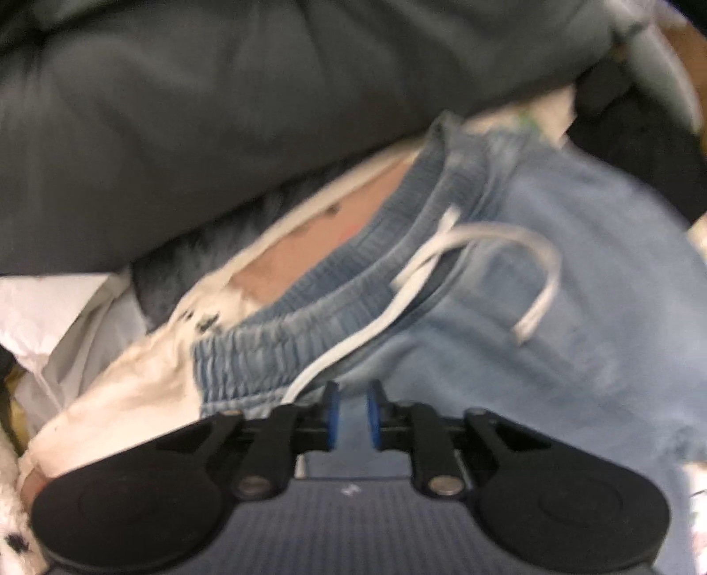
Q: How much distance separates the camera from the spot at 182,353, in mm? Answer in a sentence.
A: It's 202mm away.
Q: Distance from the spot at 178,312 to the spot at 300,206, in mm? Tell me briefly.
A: Looks like 130mm.
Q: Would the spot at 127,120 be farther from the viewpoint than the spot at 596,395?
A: No
